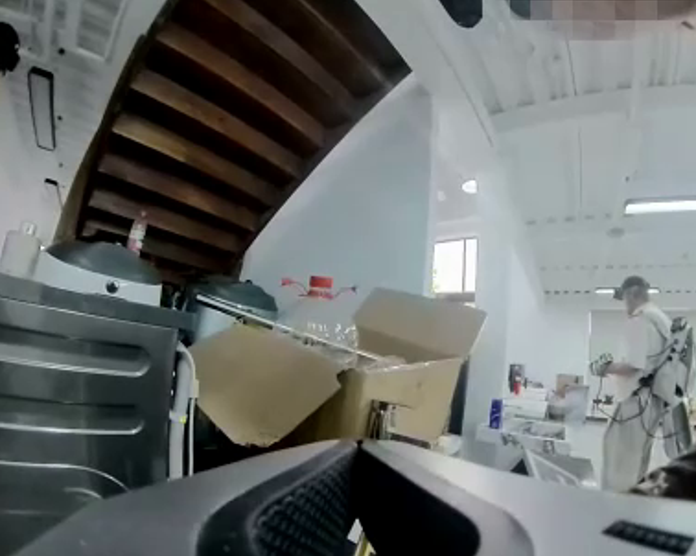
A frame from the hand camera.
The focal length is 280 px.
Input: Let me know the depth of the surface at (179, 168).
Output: 1.57 metres
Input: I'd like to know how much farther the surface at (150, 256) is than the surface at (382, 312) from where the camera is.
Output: 0.63 metres
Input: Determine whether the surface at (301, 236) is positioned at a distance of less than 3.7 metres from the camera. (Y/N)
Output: Y
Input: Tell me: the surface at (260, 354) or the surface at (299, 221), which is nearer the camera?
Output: The surface at (260, 354)
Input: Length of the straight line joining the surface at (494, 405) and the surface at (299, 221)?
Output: 1.70 metres
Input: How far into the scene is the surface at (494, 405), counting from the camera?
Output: 1.22 metres
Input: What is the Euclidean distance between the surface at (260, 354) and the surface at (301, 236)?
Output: 1.40 metres
